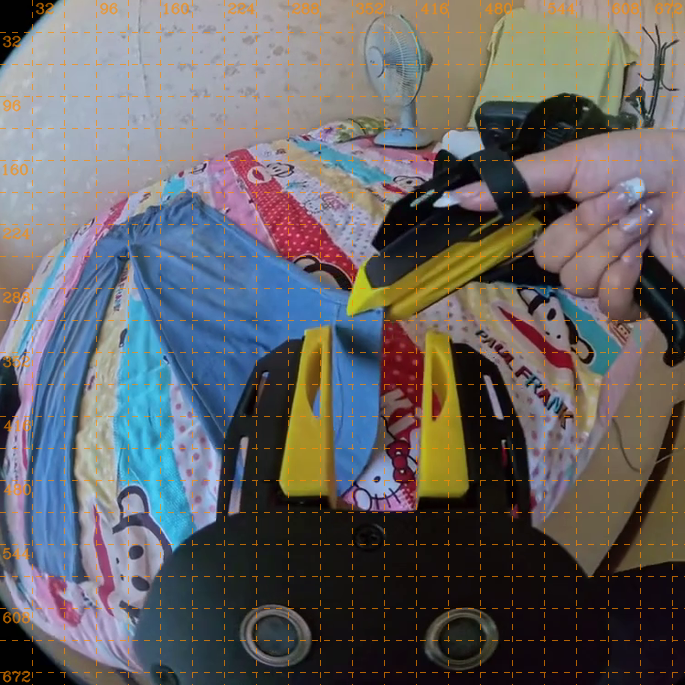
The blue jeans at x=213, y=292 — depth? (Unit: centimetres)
~43.5 cm.
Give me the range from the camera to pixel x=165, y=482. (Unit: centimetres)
~24.1 cm.
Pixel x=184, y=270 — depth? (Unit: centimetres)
~47.9 cm.
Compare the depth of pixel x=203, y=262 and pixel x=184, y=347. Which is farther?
Pixel x=203, y=262.
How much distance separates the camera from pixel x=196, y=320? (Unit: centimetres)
~39.7 cm.
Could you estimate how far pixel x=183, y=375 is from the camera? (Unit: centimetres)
~33.3 cm.
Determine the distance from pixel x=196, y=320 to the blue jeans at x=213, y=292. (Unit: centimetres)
~6.6 cm.
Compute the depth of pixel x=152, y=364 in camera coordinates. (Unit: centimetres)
~35.5 cm.
